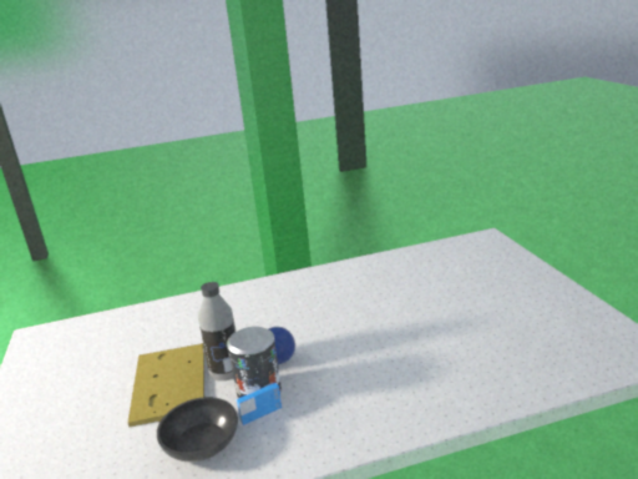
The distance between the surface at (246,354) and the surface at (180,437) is 15.8 centimeters.
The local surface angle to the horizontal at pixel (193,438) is 0 deg.
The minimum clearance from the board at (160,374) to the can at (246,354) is 5.3 centimeters.
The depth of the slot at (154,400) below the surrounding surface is 0.4 centimeters.
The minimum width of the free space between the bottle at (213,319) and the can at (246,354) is 2.8 centimeters.
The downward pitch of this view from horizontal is 25 deg.
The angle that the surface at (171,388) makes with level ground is 0 deg.
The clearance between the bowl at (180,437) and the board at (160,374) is 1.5 centimeters.
